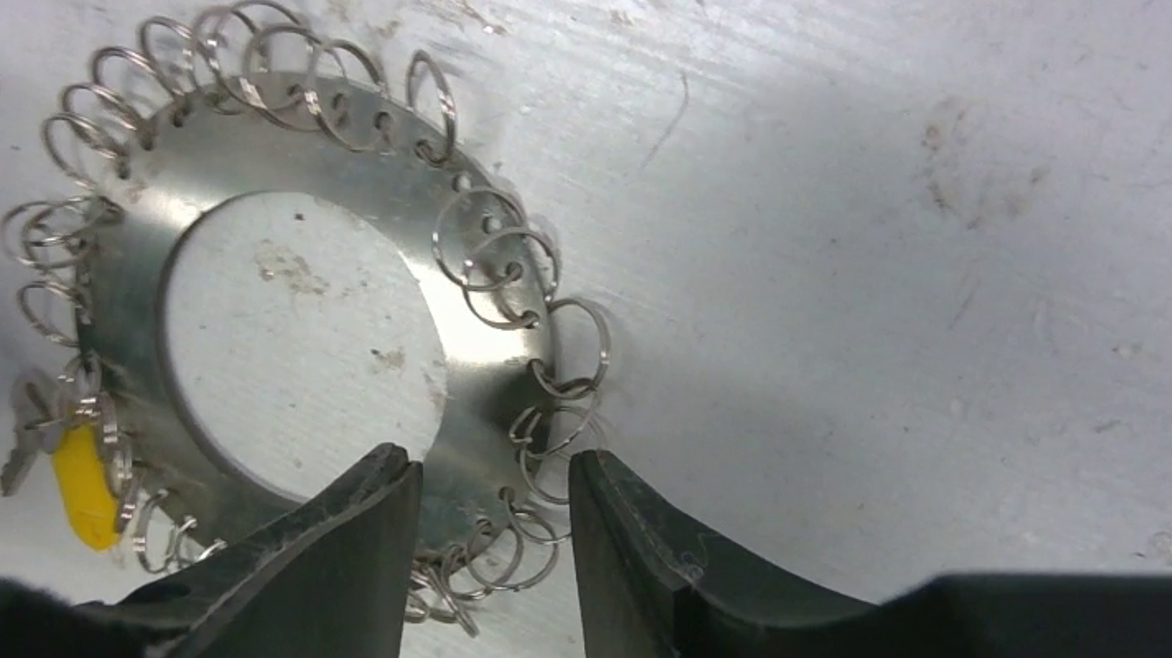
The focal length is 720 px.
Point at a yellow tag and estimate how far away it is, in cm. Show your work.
Position in the image: (91, 507)
Opposite edges: (65, 434), (104, 549)
Span in the image = √((104 − 65)² + (549 − 434)²) = 121 px
Real span ≈ 4.0 cm
Depth = focal length × real span / span in the image = 720 × 4.0 / 121 = 23.8 cm
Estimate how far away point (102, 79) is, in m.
0.182
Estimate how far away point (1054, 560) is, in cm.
14.8
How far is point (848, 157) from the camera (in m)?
0.138
